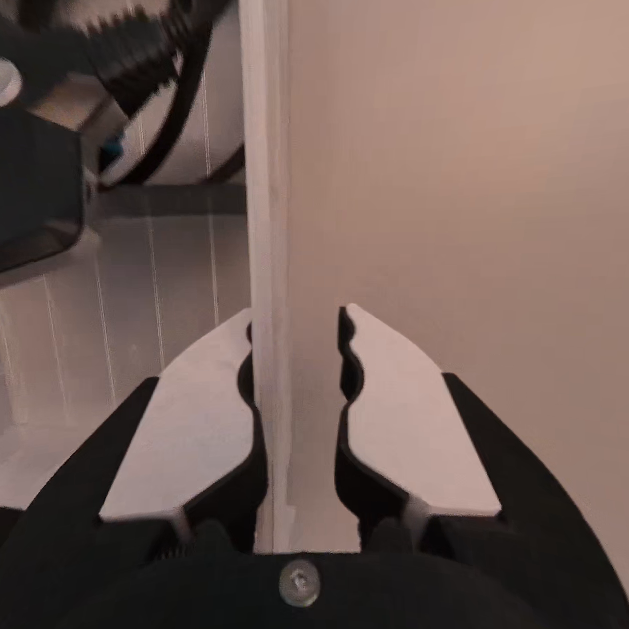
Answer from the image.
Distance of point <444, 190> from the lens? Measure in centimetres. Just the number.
17.4

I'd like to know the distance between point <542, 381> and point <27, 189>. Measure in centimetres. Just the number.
22.2

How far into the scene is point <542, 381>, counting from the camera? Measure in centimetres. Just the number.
18.3

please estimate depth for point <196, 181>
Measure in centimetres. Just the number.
18.6

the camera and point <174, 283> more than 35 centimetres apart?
No

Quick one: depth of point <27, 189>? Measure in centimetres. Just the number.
9.5

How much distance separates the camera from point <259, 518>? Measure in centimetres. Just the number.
11.6

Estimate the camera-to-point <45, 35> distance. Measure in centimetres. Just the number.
10.1

